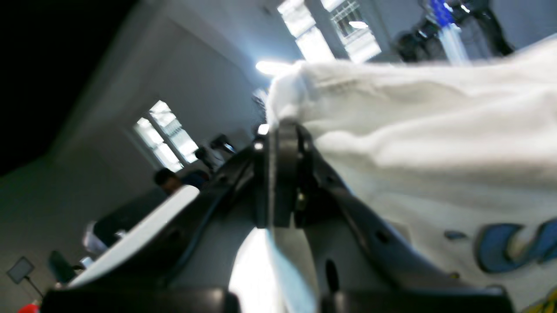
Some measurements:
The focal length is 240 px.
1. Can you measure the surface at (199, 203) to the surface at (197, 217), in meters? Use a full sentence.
A string stretched from the surface at (199, 203) to the surface at (197, 217) would measure 0.006 m.
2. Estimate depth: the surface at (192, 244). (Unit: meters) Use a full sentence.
Measured from the camera, the surface at (192, 244) is 0.058 m away.
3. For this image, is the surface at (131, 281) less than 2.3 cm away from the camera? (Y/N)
N
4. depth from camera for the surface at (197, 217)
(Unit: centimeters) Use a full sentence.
The surface at (197, 217) sits 6.7 cm from the camera.
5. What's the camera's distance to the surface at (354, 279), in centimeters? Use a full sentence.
The estimated depth of the surface at (354, 279) from the camera is 6.3 cm.
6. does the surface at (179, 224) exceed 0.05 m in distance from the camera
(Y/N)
Y
